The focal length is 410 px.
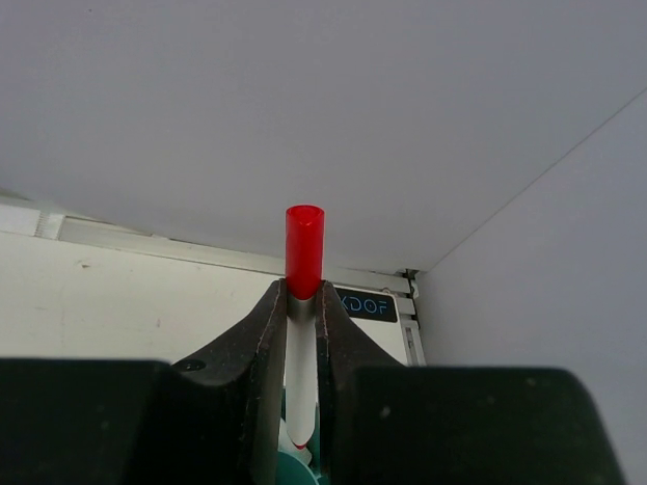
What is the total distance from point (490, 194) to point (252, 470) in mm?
399

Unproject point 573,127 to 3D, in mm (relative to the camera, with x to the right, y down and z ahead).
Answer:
(217, -100, 351)

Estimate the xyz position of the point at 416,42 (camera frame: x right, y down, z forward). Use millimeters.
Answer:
(64, -138, 280)

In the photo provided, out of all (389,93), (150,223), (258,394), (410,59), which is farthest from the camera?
(150,223)

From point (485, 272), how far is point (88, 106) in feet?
1.32

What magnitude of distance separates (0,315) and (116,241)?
114mm

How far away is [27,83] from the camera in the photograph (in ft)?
0.93

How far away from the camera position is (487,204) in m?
0.43

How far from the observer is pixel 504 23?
27.3cm

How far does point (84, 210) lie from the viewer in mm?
387

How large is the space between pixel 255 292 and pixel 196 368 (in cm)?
34.0

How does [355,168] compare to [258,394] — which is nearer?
[258,394]

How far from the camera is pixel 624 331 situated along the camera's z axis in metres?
0.31

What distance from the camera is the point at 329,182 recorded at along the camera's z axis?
0.38 m

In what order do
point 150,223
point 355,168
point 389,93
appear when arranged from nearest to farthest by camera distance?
point 389,93 → point 355,168 → point 150,223

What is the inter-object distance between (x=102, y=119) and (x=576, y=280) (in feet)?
1.35

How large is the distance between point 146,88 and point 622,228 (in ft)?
1.25

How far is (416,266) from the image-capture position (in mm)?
519

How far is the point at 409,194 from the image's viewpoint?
1.333ft

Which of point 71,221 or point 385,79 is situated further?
point 71,221

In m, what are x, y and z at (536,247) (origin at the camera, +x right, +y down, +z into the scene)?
(0.204, 0.005, 0.390)

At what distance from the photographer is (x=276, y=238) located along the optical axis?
0.44 metres
